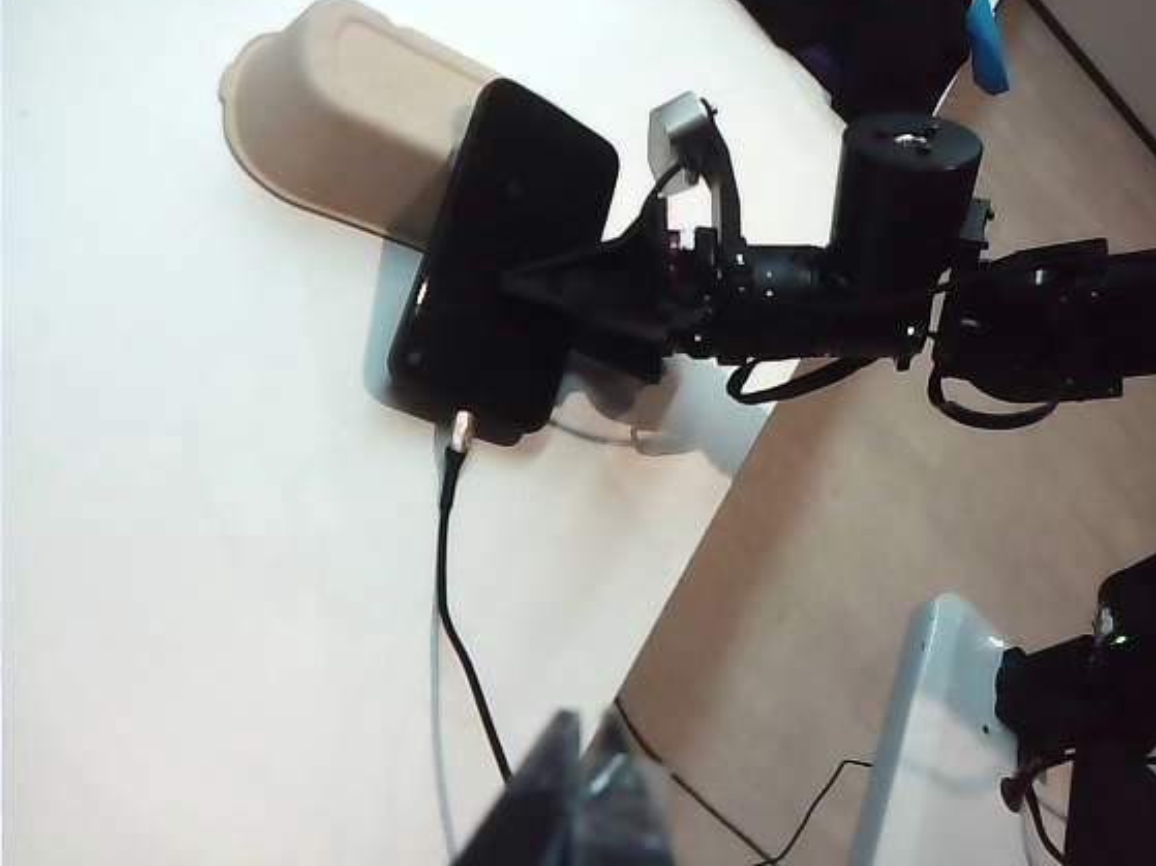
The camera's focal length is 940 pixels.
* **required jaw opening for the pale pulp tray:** 4.5 inches.
